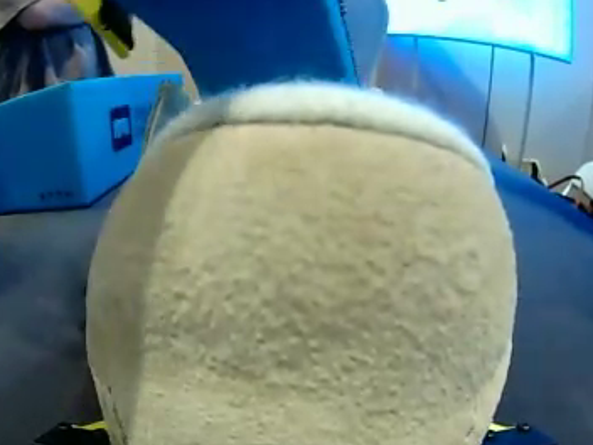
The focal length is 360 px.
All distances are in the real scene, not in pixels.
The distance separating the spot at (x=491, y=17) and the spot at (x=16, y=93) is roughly 1.92m.
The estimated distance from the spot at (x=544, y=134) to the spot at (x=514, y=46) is 0.77m.
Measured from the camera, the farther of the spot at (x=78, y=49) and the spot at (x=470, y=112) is the spot at (x=470, y=112).
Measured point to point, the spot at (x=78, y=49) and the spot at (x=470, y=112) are 2.03m apart.
